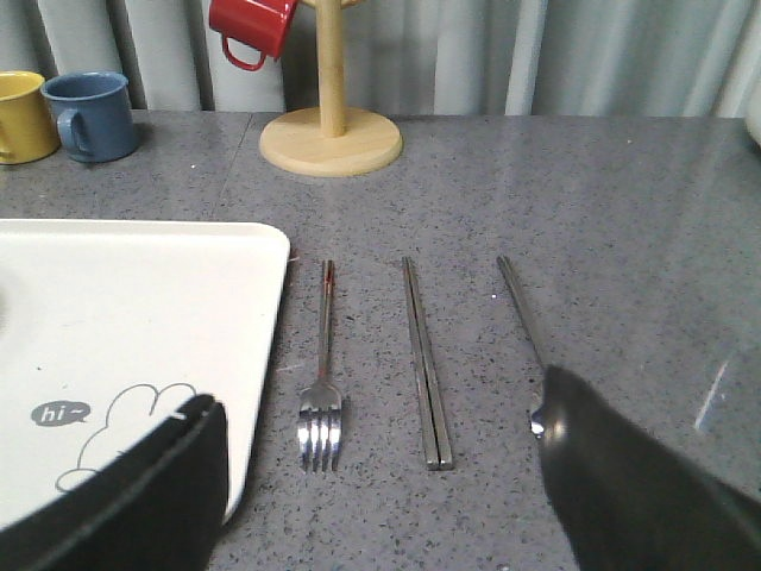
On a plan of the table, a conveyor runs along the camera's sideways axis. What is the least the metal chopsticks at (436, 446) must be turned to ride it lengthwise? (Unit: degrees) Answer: 86
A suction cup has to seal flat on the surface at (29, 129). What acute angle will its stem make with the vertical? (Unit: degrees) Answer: 89
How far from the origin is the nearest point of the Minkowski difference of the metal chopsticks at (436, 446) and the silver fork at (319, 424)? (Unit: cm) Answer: 4.5
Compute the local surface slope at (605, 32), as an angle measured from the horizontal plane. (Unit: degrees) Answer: 87
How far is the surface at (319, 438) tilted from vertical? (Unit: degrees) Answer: 80
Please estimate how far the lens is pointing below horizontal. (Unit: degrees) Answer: 39
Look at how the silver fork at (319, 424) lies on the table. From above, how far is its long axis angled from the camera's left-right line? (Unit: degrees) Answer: 87
